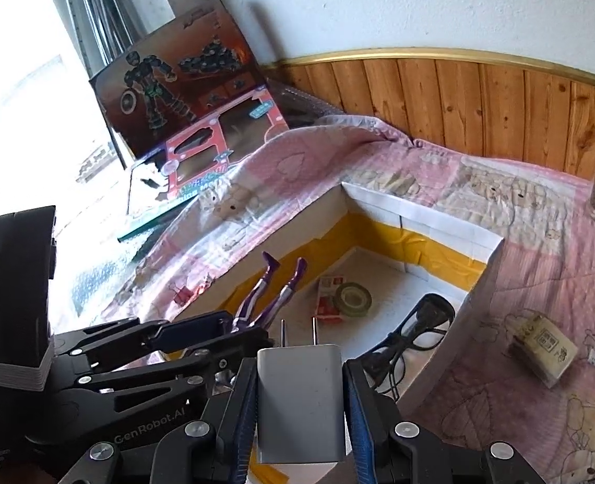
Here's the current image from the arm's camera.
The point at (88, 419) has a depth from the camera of 8.7 cm.
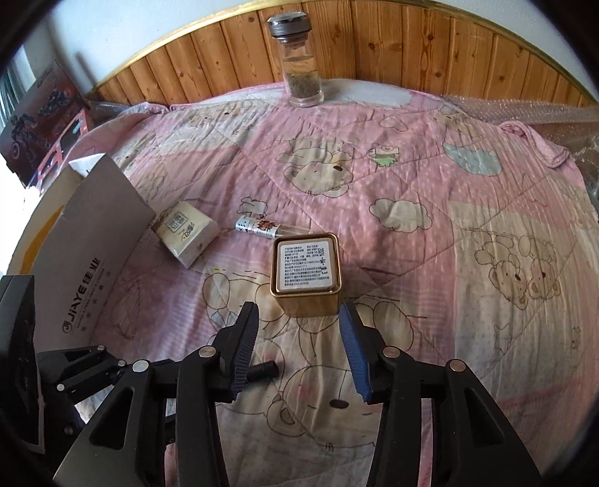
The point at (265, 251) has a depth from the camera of 22.2 cm.
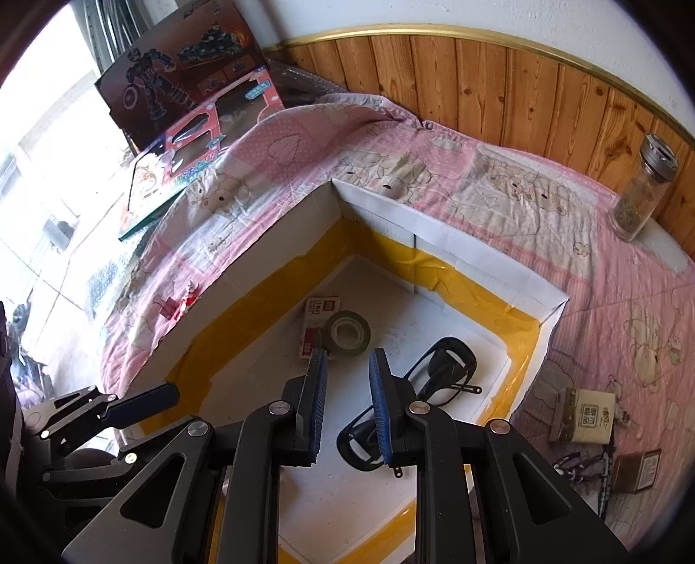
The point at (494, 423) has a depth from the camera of 6.7 cm.
